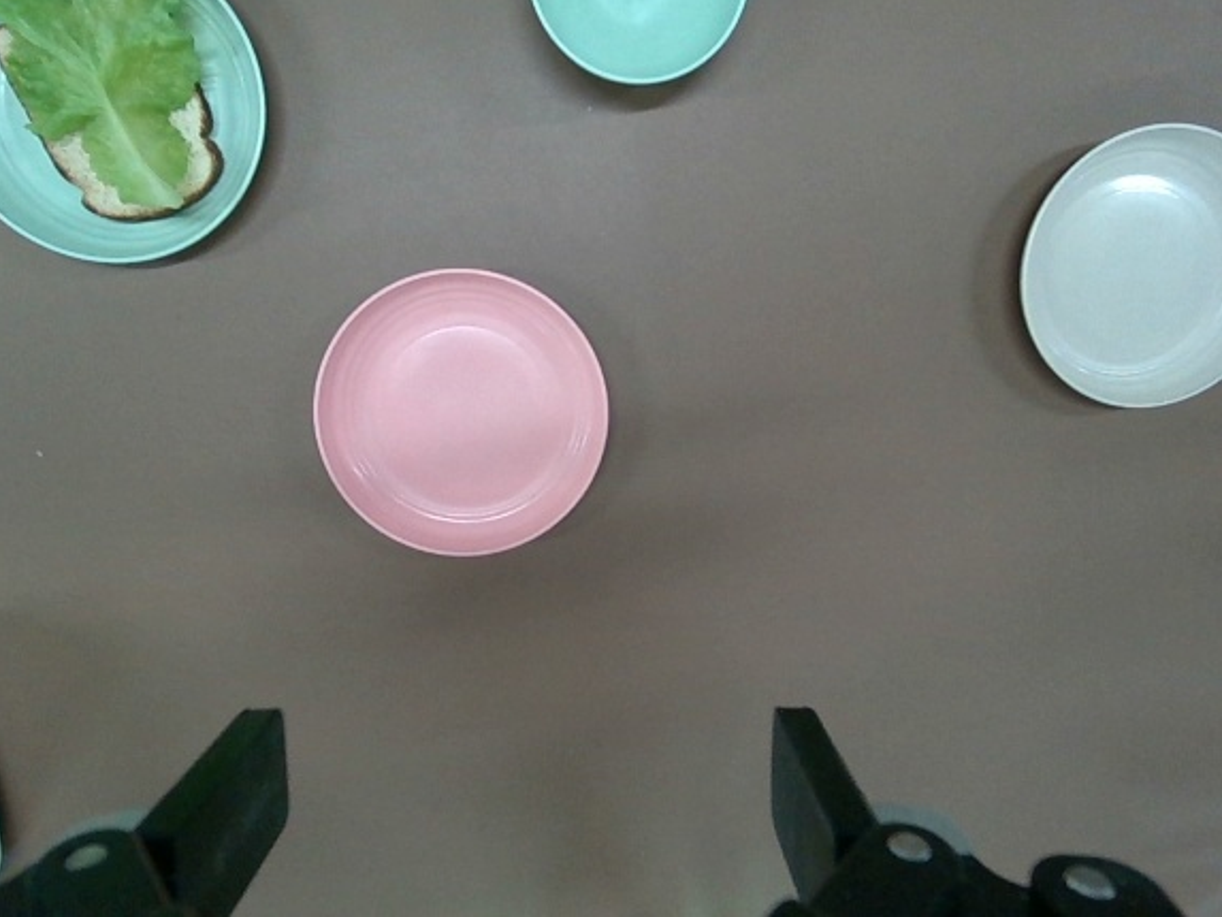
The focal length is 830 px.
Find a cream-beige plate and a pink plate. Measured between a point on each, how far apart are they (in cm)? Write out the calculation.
Cream-beige plate: at (1146, 265), depth ≈ 58.9 cm
Pink plate: at (461, 414), depth ≈ 58.2 cm
Gap in the image plane ≈ 50.2 cm
Depth gap = 58.9 − 58.2 = 0.7 cm
Straight-line distance = √(gap in the image plane² + depth gap²) = √(50.2² + 0.7²) = 50.2 cm
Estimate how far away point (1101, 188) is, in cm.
57.6
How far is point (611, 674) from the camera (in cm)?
62.4
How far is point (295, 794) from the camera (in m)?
0.626
